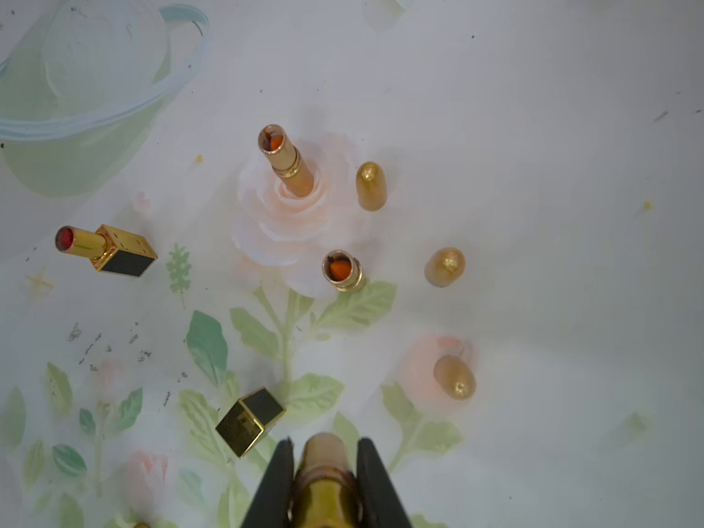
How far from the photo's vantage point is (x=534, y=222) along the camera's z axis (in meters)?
0.20

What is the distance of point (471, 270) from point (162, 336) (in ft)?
0.74

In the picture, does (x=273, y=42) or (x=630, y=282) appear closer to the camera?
(x=630, y=282)

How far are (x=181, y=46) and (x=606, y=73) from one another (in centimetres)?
31.1

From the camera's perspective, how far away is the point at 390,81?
22.9 cm

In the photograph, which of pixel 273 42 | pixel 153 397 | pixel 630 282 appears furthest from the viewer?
pixel 273 42

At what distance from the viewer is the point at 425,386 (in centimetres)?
19.8

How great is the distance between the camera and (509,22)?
22.4 cm

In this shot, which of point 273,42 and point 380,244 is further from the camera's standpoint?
point 273,42

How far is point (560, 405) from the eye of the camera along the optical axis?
0.619 ft

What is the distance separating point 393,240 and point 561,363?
0.387 feet

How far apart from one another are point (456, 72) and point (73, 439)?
15.12 inches

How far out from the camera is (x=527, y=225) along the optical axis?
0.20m

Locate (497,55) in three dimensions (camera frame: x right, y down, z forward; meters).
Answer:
(0.095, -0.129, 0.222)

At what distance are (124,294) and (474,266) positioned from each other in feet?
0.86

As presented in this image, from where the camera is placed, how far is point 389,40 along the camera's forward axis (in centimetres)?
23.3

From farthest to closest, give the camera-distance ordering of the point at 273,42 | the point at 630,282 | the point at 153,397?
the point at 273,42, the point at 153,397, the point at 630,282

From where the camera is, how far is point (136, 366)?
224mm

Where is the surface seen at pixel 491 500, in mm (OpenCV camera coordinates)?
(81, 129, 185)

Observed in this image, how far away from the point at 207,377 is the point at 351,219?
5.85 inches

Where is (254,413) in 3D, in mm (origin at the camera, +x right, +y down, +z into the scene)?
(-58, 83, 177)

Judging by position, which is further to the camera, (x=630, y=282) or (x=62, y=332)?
(x=62, y=332)

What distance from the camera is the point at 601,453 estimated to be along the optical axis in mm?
183
